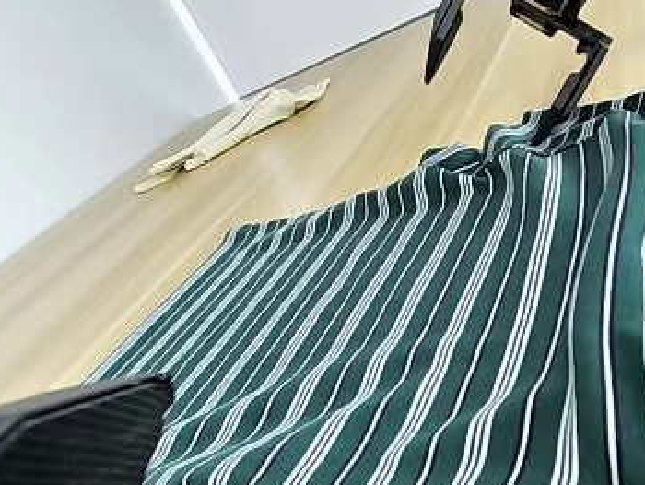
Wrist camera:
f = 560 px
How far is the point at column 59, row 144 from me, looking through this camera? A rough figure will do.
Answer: 95cm.
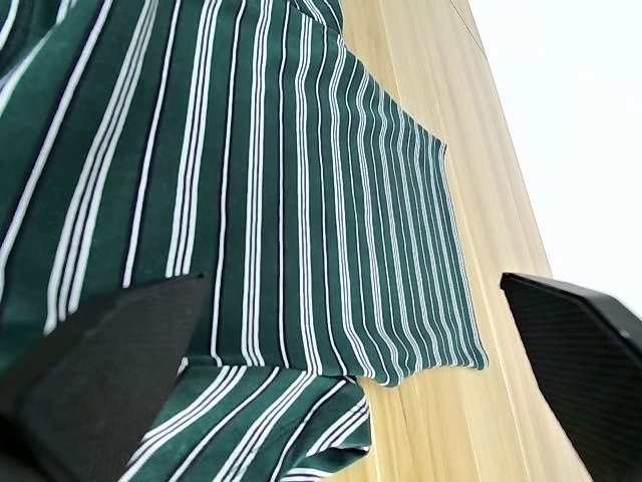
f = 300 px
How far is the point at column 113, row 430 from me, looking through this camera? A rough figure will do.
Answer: 6cm.
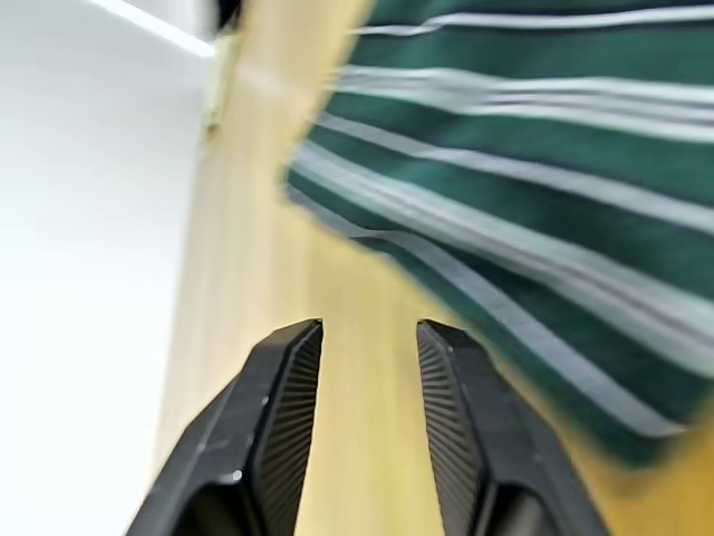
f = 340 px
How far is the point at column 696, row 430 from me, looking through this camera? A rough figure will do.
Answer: 9cm.
